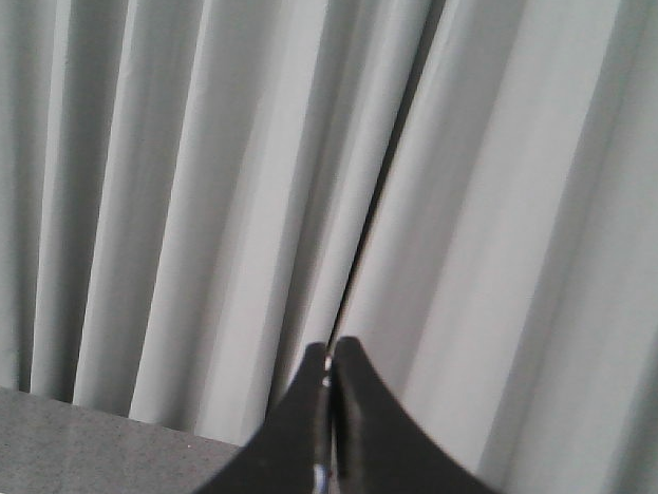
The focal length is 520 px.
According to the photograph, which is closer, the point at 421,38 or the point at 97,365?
the point at 421,38

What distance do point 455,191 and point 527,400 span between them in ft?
0.986

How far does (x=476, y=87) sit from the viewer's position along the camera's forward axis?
2.119ft

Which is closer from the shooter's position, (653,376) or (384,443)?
(384,443)

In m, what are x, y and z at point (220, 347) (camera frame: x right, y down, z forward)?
(-0.151, 0.140, 0.725)

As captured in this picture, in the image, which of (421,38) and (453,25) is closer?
(453,25)

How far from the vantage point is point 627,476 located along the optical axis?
688 millimetres

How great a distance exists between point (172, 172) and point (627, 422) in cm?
66.8

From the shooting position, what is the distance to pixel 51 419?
27.19 inches

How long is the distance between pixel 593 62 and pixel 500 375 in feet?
1.289

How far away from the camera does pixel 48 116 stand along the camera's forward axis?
27.40 inches

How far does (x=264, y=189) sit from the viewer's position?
672 mm

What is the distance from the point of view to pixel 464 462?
2.325ft

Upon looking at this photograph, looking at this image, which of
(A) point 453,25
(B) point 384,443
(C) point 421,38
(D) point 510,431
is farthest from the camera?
(D) point 510,431

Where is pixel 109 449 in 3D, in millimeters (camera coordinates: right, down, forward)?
(-274, 252, 659)

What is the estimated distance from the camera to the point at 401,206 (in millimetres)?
652

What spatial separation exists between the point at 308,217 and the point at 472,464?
1.292ft

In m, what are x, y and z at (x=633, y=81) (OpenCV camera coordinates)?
(0.361, -0.196, 0.619)

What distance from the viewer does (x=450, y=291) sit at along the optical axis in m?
0.705

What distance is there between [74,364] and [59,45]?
447 mm

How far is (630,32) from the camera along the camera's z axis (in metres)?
0.598

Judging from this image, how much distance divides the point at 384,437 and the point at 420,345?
676 mm

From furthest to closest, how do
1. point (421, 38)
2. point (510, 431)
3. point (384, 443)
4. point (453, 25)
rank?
point (510, 431), point (421, 38), point (453, 25), point (384, 443)
